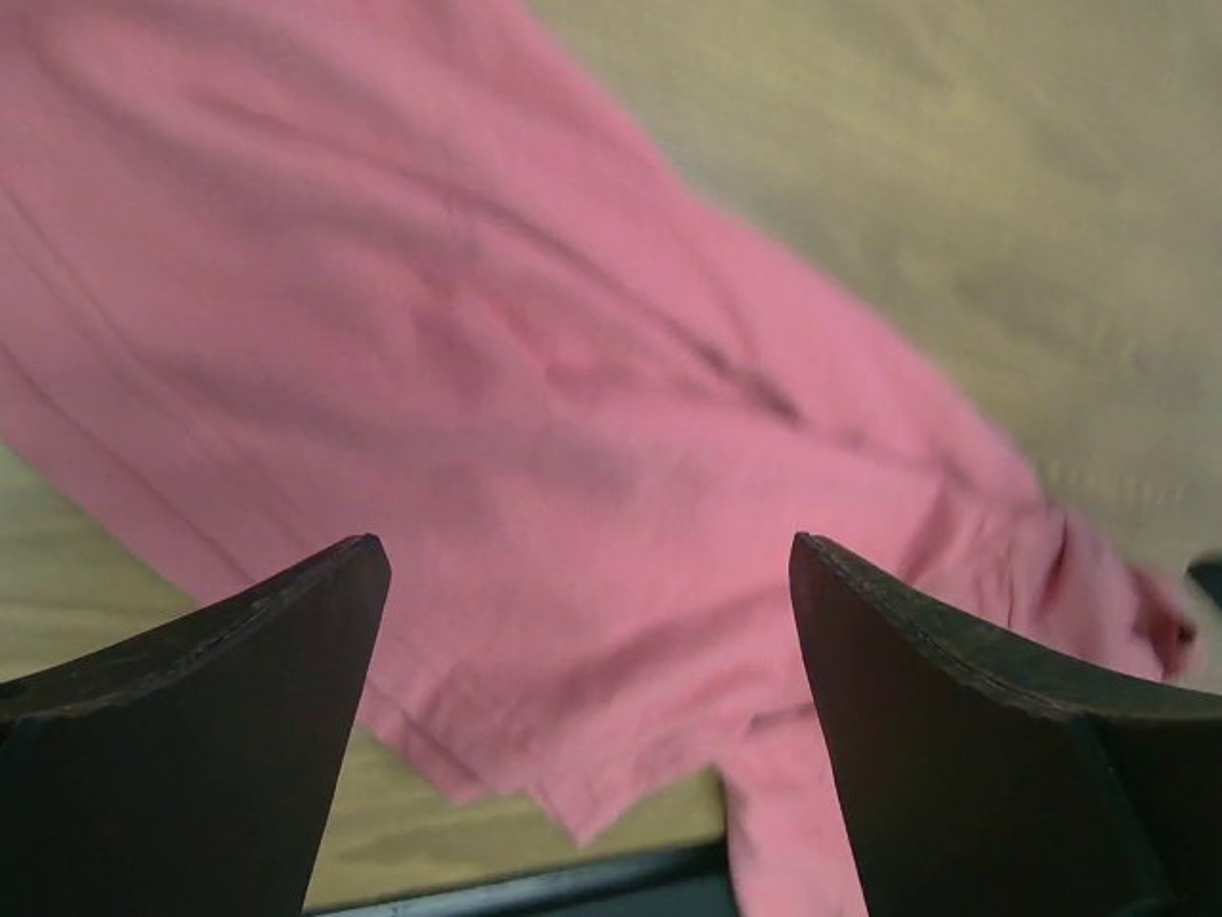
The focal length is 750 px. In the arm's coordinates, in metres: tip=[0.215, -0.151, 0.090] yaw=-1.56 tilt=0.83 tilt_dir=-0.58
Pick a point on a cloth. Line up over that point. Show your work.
Cloth: pixel (350, 268)
Where the gripper would land: (452, 472)
Offset right in the image ≈ -0.024 m
Offset up in the image ≈ 0.057 m
Image right, in the arm's axes = (cos(yaw), sin(yaw)) = (cos(-1.56), sin(-1.56)) = (0.011, -1.000)
Image up, in the arm's axes = (-sin(yaw), cos(yaw)) = (1.000, 0.011)
Move = offset right * image right + offset up * image up = -0.024 * (0.011, -1.000) + 0.057 * (1.000, 0.011) = (0.057, 0.025) m
New position = tip + move = (0.215, -0.151) + (0.057, 0.025) = (0.272, -0.126) m
Distance to move = sqrt(0.057^2 + 0.025^2) = 0.062 m
Lined up before the move (within 0.02 m)? 0.062 >= 0.02, so no
